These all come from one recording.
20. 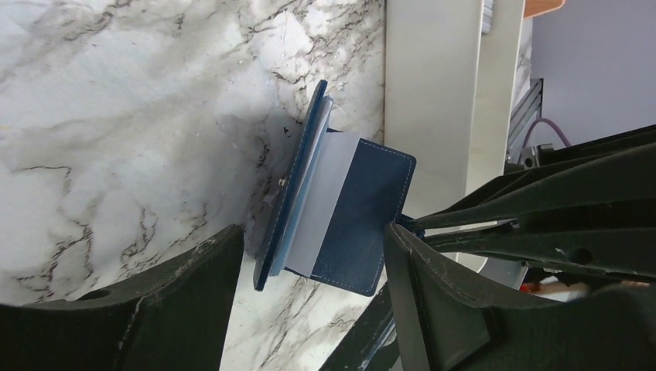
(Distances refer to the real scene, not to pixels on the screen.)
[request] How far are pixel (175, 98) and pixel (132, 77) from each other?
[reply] 2.0 cm.
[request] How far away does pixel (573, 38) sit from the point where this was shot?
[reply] 60.1 cm.
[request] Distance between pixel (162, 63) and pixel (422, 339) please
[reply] 16.0 cm.
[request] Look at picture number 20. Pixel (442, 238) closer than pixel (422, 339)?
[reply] No.
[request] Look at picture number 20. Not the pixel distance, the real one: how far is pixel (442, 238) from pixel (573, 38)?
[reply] 63.8 cm.
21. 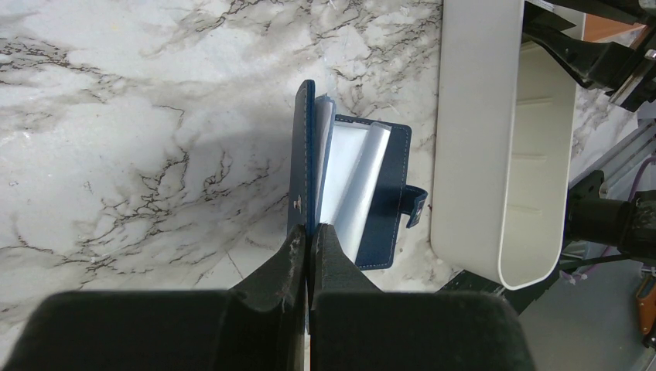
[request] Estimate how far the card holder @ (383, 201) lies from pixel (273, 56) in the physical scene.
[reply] 12.7 cm.
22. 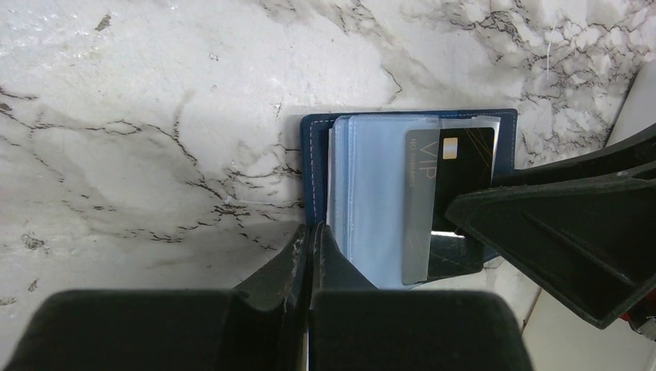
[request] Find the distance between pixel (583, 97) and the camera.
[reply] 26.9 cm.
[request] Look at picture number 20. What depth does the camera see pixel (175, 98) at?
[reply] 16.4 cm.
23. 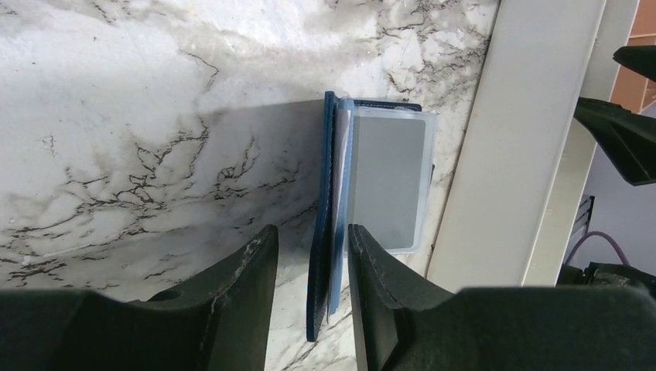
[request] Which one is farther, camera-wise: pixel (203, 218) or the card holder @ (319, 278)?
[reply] Pixel (203, 218).
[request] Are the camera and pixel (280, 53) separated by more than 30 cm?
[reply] No.
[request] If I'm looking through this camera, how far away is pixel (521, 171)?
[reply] 25.9 cm.
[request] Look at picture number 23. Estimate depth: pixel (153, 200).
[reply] 14.3 cm.
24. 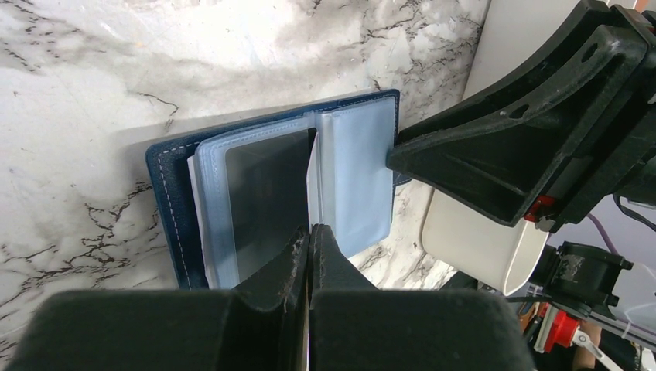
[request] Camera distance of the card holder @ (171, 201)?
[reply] 12.4 cm.
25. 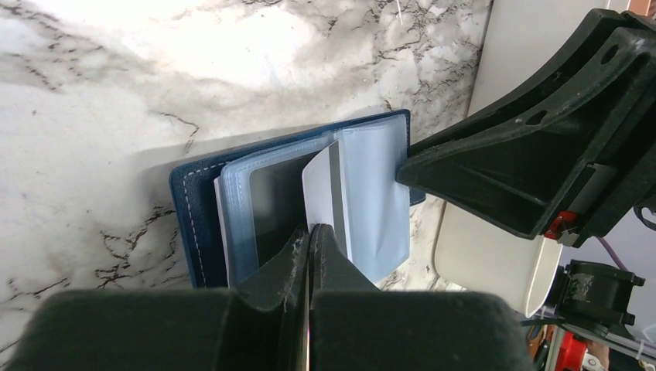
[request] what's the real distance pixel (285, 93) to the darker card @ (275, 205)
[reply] 5.0 cm.
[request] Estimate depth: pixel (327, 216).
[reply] 16.6 cm.
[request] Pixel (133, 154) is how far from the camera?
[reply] 11.0 cm.
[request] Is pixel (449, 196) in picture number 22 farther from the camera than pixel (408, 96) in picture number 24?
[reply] No.
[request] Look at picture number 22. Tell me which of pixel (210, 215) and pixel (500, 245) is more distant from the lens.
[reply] Pixel (500, 245).
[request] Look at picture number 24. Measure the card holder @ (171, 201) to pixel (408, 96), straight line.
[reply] 17.0 cm.
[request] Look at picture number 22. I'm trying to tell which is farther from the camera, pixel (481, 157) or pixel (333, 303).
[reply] Pixel (481, 157).
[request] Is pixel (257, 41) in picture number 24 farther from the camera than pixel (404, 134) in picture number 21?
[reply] No.
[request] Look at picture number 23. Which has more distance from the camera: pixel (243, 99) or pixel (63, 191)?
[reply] Pixel (243, 99).
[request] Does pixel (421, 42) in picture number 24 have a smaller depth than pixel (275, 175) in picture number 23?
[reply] No.
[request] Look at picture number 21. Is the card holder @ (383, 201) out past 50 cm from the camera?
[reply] No.
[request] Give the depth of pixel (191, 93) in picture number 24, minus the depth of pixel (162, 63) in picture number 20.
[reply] -2.7 cm.
